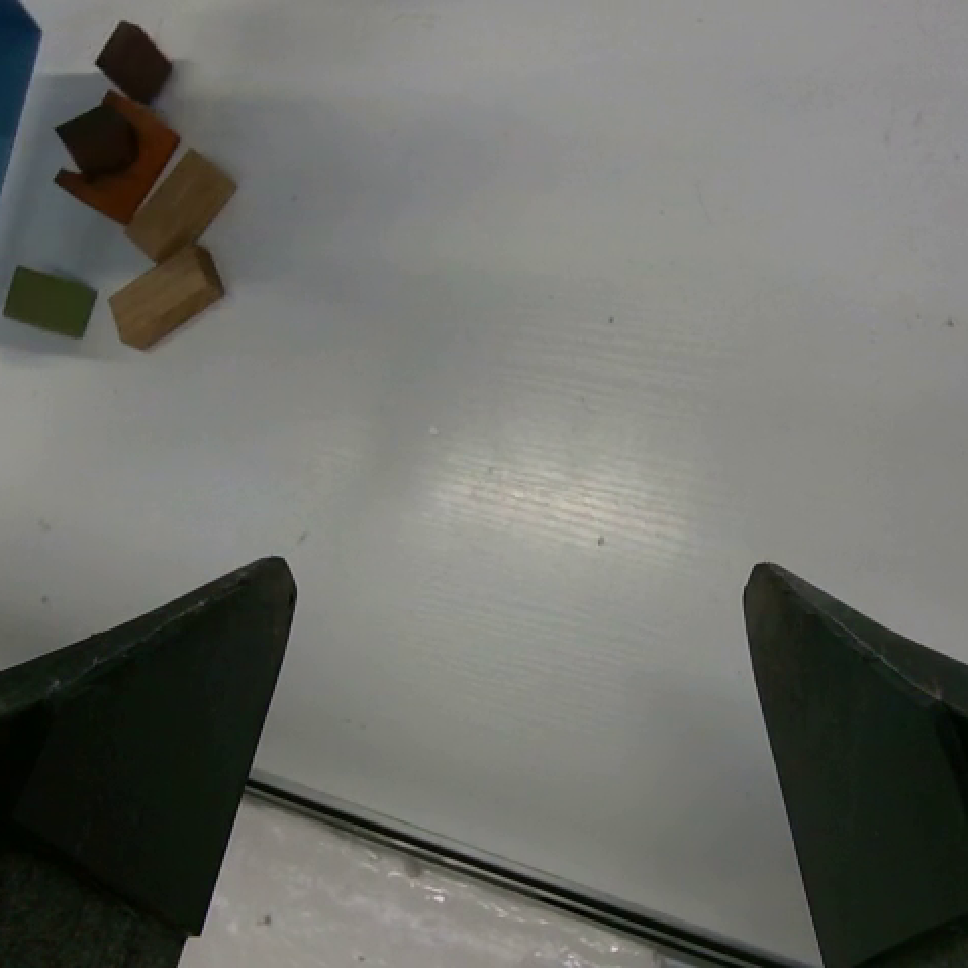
If this image is rotated 90 degrees counterclockwise, would the dark brown cube at pixel (134, 61) end up below or above the gripper?

below

If the gripper moved sideways into the orange-red arch, which side of the gripper, right or left, would lead into the contact, as the camera sees it?

left

After turning the picture upside down, would the dark brown cube at pixel (134, 61) end up nearer the bottom edge than the tan block at pixel (164, 296)?

yes

Were the tan block at pixel (164, 296) dragged directly toward the gripper, would it drift left or right in this view?

right

After a quarter turn clockwise of the image, which of the dark brown cube at pixel (134, 61) or the tan block at pixel (164, 296) lies closer to the right edge?

the dark brown cube

